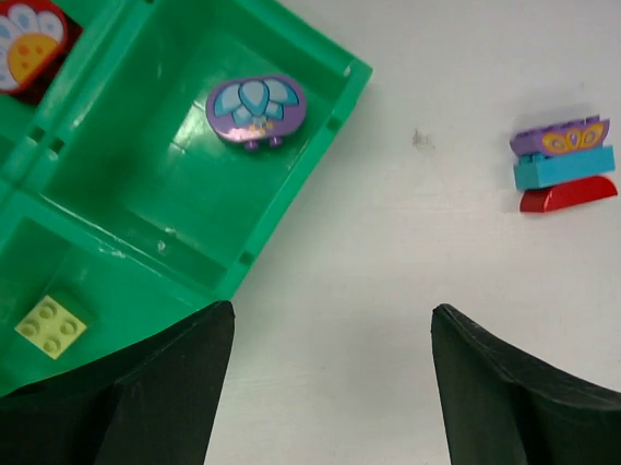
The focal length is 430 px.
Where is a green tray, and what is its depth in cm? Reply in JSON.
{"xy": [146, 215], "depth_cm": 29.3}
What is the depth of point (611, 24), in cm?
33.2
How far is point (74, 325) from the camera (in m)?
0.274
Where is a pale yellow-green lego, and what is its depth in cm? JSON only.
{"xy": [51, 328], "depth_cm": 27.3}
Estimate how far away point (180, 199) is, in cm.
29.6
